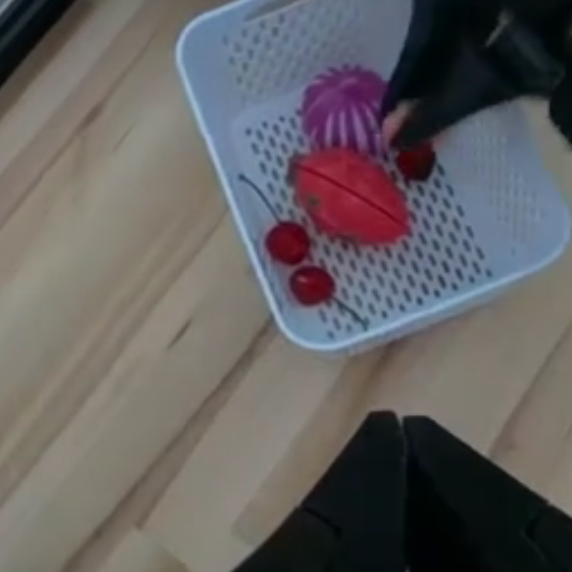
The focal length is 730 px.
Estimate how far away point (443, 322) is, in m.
0.417
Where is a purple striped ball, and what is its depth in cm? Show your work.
Location: (345, 90)
Opposite edges: (342, 145), (345, 67)
Size in pixels = sqrt((345 - 342)**2 + (145 - 67)**2) = 78 px
Real size ~ 4.3 cm
Distance = focal length * real size / size in pixels = 730 * 4.3 / 78 = 40.2 cm
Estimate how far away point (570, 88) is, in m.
0.281
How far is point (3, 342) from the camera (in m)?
0.426
